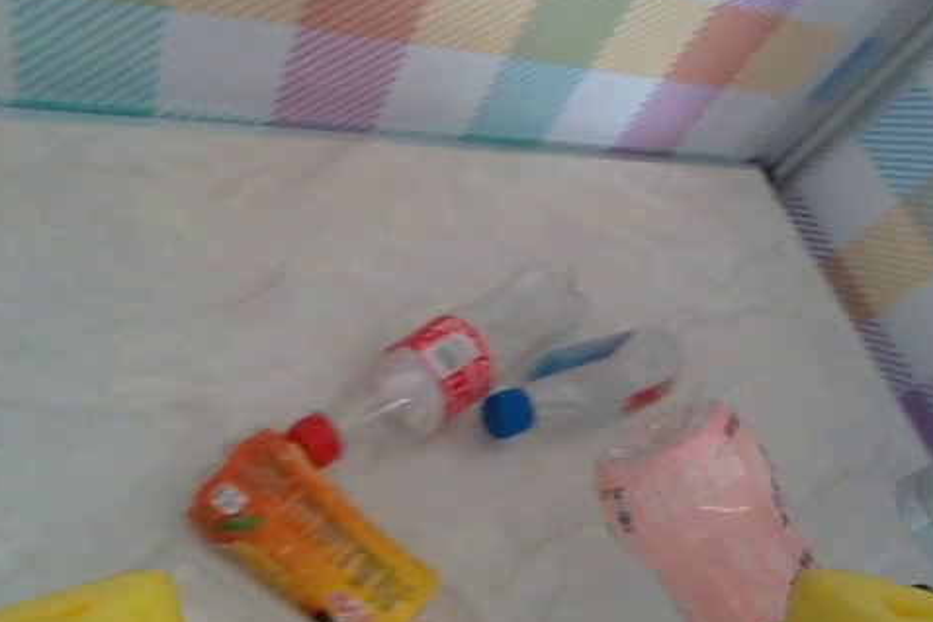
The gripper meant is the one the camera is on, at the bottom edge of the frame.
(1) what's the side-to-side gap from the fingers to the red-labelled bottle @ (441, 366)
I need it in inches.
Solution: left: 0.9
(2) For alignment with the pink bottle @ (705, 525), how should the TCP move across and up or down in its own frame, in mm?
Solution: right: 84 and down: 121
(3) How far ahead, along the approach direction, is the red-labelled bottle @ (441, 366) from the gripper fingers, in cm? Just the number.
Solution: 32.9
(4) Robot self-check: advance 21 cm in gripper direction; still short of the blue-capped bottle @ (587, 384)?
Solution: yes
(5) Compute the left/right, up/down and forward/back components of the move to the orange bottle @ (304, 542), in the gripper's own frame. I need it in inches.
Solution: left: 3.3, down: 7.4 and forward: 8.6
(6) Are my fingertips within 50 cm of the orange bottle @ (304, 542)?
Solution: yes
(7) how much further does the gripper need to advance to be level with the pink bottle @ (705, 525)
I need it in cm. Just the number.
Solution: 15.5
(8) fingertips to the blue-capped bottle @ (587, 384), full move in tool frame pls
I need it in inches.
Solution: right: 2.9, down: 7.7 and forward: 15.1
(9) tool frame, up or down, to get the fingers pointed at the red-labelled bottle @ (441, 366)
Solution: down
